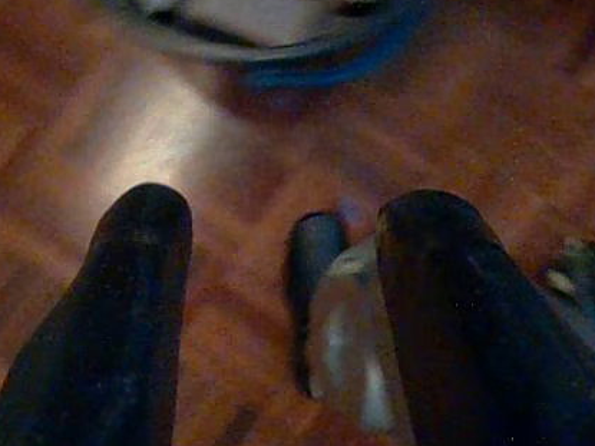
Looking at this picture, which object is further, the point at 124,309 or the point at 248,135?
the point at 248,135

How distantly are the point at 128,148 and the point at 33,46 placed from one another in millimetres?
151

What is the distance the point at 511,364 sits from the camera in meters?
0.07

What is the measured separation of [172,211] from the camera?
0.09 meters

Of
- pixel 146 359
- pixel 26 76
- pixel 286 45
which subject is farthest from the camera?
pixel 26 76

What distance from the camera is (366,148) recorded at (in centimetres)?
63.8

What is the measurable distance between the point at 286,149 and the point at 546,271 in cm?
31.7

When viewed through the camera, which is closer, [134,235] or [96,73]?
[134,235]

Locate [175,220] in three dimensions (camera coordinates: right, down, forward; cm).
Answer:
(-1.9, 0.0, 9.1)

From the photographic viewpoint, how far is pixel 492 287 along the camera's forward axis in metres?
0.07

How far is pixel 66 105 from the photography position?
605 mm

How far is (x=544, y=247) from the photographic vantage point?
0.67 m

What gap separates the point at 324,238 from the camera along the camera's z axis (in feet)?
2.03

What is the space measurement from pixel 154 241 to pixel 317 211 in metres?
0.56

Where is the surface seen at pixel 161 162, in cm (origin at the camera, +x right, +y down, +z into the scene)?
(-14.8, -6.5, 62.1)

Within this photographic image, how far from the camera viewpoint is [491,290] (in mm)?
74

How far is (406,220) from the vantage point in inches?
3.81

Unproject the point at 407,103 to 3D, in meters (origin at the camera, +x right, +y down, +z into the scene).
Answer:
(0.119, -0.129, 0.636)

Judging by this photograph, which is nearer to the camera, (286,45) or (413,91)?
(286,45)

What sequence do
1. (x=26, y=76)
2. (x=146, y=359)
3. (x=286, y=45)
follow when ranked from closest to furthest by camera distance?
(x=146, y=359) → (x=286, y=45) → (x=26, y=76)

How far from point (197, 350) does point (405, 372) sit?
573mm

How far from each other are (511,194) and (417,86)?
157 mm

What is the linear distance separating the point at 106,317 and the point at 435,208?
53mm
